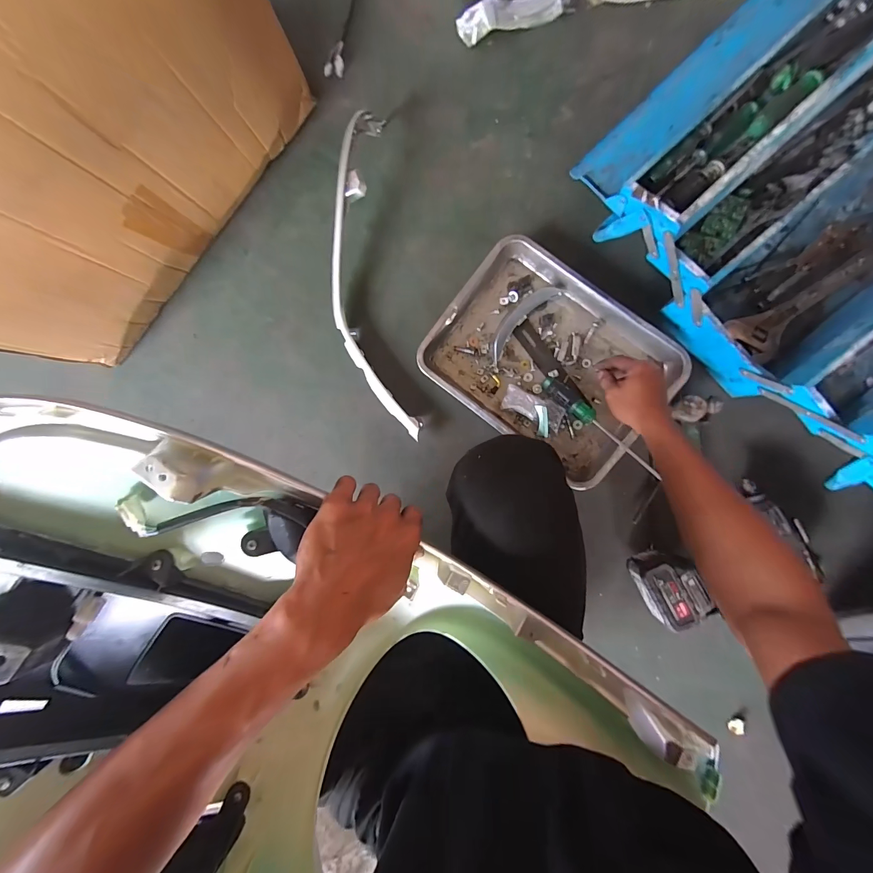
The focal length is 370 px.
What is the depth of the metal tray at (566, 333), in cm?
65.2
